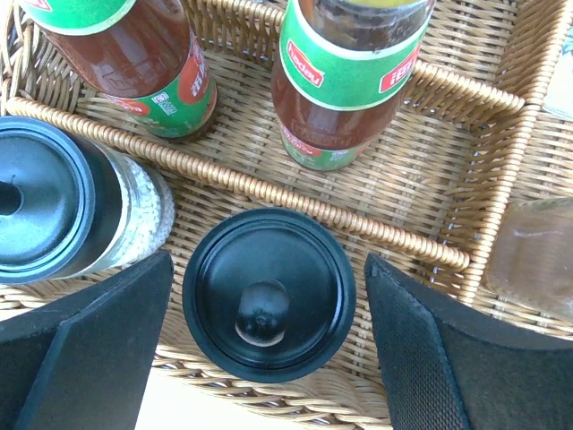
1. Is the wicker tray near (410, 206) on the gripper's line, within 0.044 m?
No.
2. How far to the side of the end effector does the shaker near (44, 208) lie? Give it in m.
Left by 0.078 m.
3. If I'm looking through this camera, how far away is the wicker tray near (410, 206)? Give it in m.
0.244 m.
